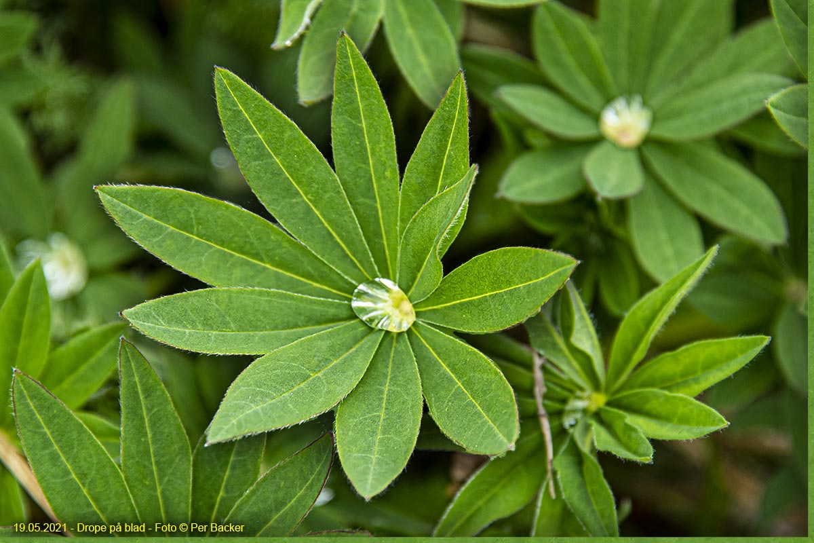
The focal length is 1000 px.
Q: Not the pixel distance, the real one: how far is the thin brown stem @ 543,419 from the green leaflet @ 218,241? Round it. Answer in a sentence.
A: Measured point to point, the thin brown stem @ 543,419 and the green leaflet @ 218,241 are 6 centimetres apart.
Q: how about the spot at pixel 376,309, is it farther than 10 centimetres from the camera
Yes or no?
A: Yes
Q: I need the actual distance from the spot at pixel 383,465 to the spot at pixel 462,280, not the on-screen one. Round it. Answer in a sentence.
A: As the crow flies, the spot at pixel 383,465 to the spot at pixel 462,280 is 3 centimetres.
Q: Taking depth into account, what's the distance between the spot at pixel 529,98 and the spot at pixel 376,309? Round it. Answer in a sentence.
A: The distance separating the spot at pixel 529,98 and the spot at pixel 376,309 is roughly 5 centimetres.
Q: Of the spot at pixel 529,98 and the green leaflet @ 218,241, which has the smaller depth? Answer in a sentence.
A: Weighing the spot at pixel 529,98 against the green leaflet @ 218,241 for camera distance, the nearer is the green leaflet @ 218,241.
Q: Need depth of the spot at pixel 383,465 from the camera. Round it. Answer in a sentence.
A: The spot at pixel 383,465 lies at roughly 14 centimetres from the camera.
